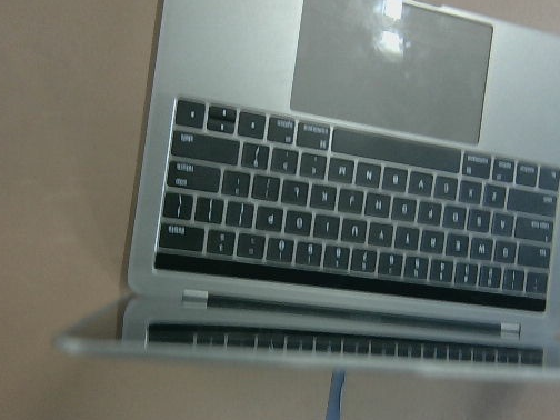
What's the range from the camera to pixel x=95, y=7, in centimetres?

31.8 cm

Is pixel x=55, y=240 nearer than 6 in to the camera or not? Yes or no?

no

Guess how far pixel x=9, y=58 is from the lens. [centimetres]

30.8 cm

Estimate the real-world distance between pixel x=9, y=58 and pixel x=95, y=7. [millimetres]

58 mm

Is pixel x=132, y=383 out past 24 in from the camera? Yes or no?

no

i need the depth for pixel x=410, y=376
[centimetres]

35.3 cm

